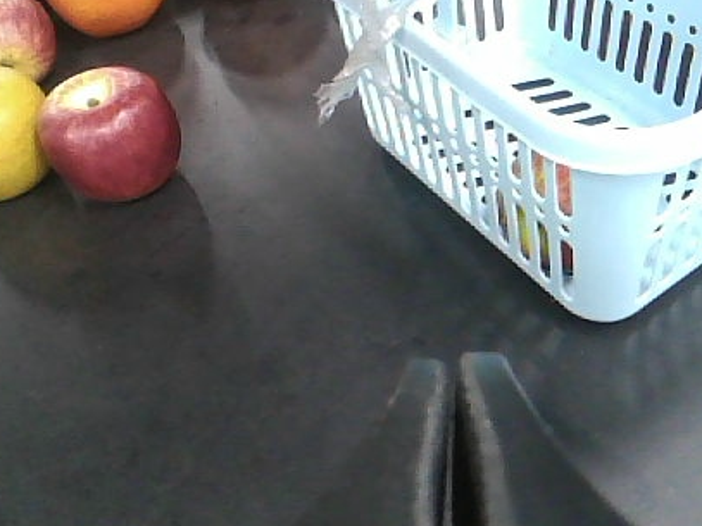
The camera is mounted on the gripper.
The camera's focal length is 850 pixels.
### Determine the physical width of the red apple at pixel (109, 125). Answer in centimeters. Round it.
8

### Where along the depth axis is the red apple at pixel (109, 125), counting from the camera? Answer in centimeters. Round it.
50

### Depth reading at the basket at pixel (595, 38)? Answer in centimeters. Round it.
56

